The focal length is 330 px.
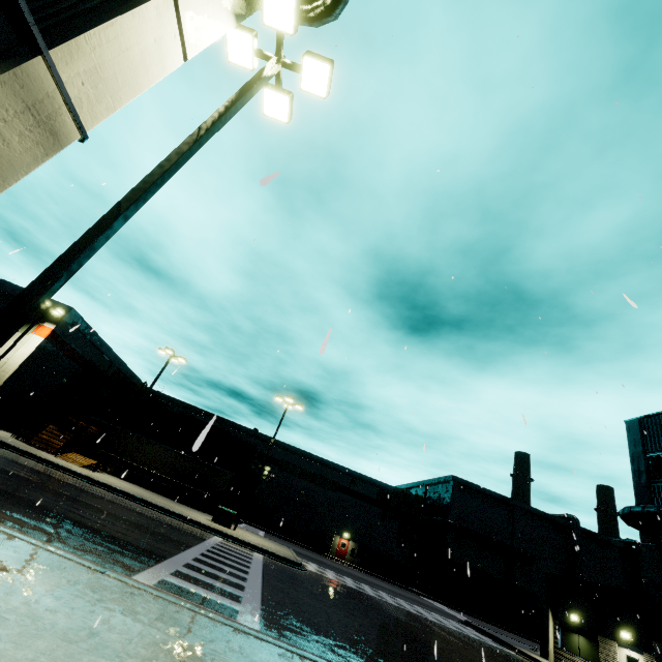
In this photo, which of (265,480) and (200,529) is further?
(265,480)

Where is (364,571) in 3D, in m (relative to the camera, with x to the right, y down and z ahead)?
(4.18, 29.90, 41.16)

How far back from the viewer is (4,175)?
3693 mm

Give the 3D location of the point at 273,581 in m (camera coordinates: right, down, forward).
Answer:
(-2.14, 9.37, 12.37)

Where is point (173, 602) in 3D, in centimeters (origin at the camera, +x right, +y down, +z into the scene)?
(-262, 451, 549)

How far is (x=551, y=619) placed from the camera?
22.7 metres

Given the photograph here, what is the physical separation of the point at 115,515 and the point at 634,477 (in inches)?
1129

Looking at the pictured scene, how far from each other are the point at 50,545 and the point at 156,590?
2007 millimetres

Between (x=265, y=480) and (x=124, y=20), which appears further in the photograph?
(x=265, y=480)

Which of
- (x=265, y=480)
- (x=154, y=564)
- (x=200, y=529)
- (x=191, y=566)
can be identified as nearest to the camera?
(x=154, y=564)

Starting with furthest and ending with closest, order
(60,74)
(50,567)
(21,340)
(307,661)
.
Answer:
(21,340)
(307,661)
(50,567)
(60,74)

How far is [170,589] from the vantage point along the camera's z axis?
7055mm

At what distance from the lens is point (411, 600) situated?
28.9 meters

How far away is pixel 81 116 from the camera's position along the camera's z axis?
168 inches

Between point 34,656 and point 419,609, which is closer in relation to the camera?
point 34,656

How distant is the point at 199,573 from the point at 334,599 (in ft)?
24.8

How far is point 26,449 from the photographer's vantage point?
20.3 metres

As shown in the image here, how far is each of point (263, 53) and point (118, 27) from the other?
3887 millimetres

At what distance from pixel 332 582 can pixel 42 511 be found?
16.0m

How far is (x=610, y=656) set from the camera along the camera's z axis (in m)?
18.6

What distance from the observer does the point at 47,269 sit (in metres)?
3.93

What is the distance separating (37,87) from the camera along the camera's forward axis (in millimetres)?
3676

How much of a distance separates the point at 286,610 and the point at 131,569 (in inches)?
171
